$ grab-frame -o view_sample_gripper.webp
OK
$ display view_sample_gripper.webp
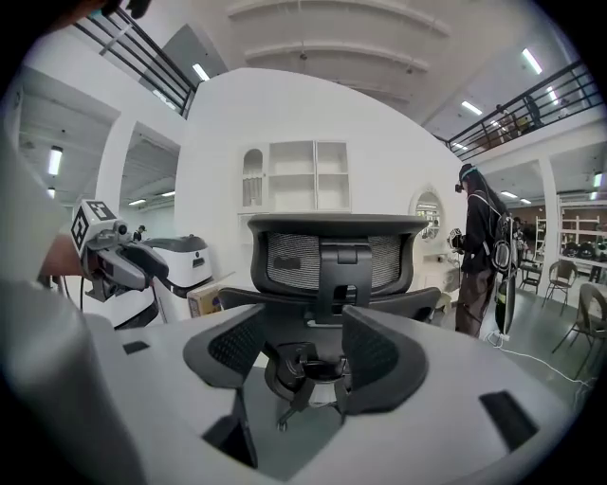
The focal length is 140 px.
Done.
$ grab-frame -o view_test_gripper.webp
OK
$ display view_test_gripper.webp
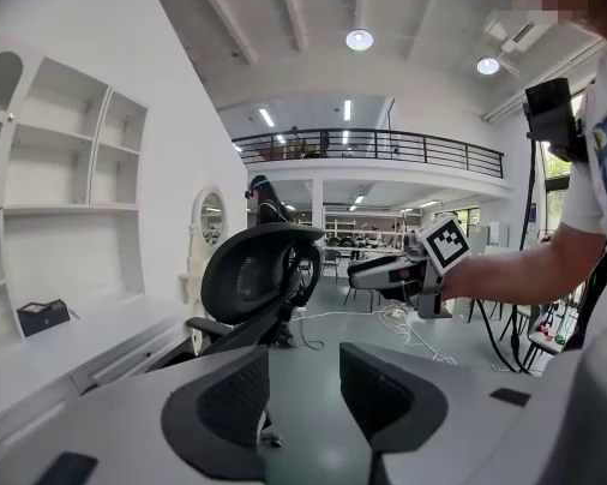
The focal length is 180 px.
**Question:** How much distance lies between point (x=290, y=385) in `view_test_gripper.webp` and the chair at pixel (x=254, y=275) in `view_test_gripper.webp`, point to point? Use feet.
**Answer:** 4.3

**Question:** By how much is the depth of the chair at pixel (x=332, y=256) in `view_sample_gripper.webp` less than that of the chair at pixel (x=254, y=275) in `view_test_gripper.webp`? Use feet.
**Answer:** 0.4

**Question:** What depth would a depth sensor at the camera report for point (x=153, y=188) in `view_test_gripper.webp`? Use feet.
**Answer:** 3.5

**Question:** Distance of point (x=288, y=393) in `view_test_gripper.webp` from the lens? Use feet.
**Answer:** 3.4

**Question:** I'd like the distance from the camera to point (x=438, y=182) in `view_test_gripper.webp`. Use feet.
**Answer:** 11.9

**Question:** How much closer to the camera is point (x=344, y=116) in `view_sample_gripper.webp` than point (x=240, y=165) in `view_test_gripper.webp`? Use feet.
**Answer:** 3.8

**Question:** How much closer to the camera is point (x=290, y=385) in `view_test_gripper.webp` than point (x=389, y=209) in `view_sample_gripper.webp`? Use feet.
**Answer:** 0.7

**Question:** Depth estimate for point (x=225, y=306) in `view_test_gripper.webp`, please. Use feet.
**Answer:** 0.8

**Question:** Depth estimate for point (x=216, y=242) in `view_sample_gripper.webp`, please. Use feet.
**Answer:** 4.6

